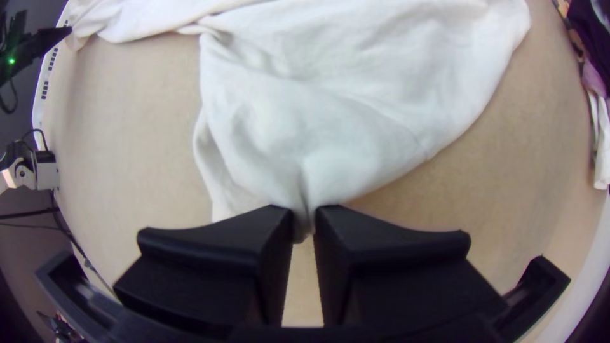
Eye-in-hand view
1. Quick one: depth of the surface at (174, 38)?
about 5.5 inches
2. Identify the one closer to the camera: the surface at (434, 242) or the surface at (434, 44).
the surface at (434, 242)
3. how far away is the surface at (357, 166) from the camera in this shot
about 3.7 inches
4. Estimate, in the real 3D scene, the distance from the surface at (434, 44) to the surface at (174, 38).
about 7.4 inches
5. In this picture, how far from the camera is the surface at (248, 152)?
about 3.8 inches
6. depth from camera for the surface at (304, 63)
about 4.3 inches
